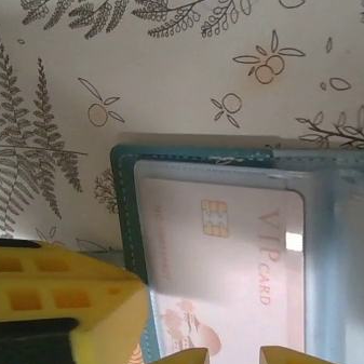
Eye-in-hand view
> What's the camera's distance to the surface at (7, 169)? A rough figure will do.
0.19 metres
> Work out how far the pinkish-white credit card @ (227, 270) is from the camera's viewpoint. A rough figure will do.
0.13 metres
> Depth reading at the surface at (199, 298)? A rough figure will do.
0.14 metres
